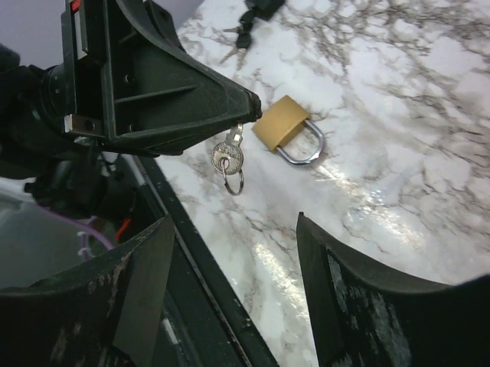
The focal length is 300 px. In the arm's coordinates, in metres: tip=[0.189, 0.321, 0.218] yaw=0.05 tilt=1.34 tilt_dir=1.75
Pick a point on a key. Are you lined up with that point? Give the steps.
Key: pixel (228, 149)
Going straight down, the gripper lands at: (334, 275)
Error right in the image ≈ 0.002 m
Error up in the image ≈ 0.037 m
Image right, in the arm's axes = (cos(yaw), sin(yaw)) = (cos(0.05), sin(0.05)) = (0.999, 0.050)
Image up, in the arm's axes = (-sin(yaw), cos(yaw)) = (-0.050, 0.999)
Move = error right · image right + error up · image up = 0.002 · (0.999, 0.050) + 0.037 · (-0.050, 0.999) = (0.000, 0.037) m
Target = tip + move = (0.189, 0.321) + (0.000, 0.037) = (0.189, 0.358) m
Length of the move = √(0.000² + 0.037²) = 0.037 m
Lined up (within 0.02 m)? 0.037 ≥ 0.02, so no
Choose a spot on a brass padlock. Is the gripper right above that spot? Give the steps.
Brass padlock: pixel (279, 124)
Going straight down, the gripper lands at: (334, 275)
Error right in the image ≈ -0.039 m
Error up in the image ≈ 0.185 m
Image right, in the arm's axes = (cos(yaw), sin(yaw)) = (cos(0.05), sin(0.05)) = (0.999, 0.050)
Image up, in the arm's axes = (-sin(yaw), cos(yaw)) = (-0.050, 0.999)
Move = error right · image right + error up · image up = -0.039 · (0.999, 0.050) + 0.185 · (-0.050, 0.999) = (-0.048, 0.183) m
Target = tip + move = (0.189, 0.321) + (-0.048, 0.183) = (0.141, 0.504) m
Length of the move = √((-0.048)² + 0.183²) = 0.189 m
Lined up (within 0.02 m)? 0.189 ≥ 0.02, so no
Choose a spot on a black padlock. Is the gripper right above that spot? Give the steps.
Black padlock: pixel (264, 14)
Going straight down, the gripper lands at: (334, 275)
Error right in the image ≈ -0.050 m
Error up in the image ≈ 0.398 m
Image right, in the arm's axes = (cos(yaw), sin(yaw)) = (cos(0.05), sin(0.05)) = (0.999, 0.050)
Image up, in the arm's axes = (-sin(yaw), cos(yaw)) = (-0.050, 0.999)
Move = error right · image right + error up · image up = -0.050 · (0.999, 0.050) + 0.398 · (-0.050, 0.999) = (-0.070, 0.395) m
Target = tip + move = (0.189, 0.321) + (-0.070, 0.395) = (0.119, 0.716) m
Length of the move = √((-0.070)² + 0.395²) = 0.401 m
Lined up (within 0.02 m)? 0.401 ≥ 0.02, so no
